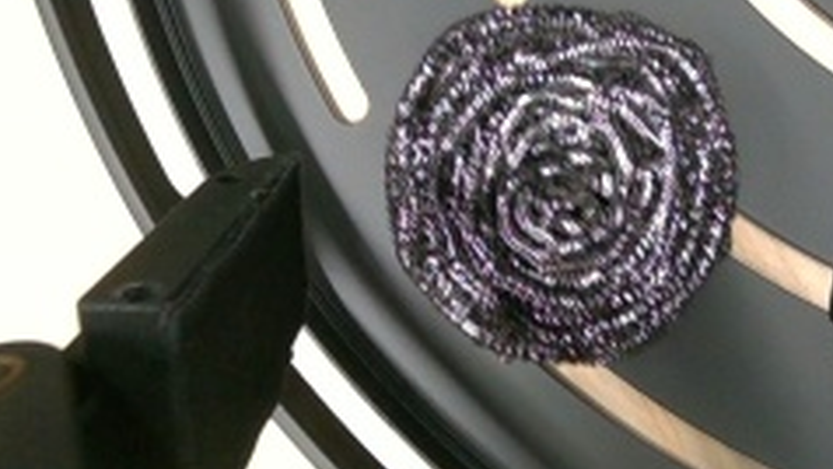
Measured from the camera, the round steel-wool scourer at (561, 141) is 11.5 cm away.
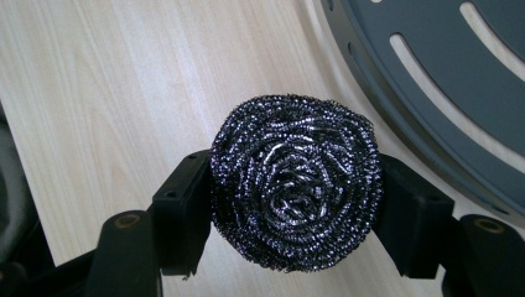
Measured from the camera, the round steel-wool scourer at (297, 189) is 6.6 cm away.
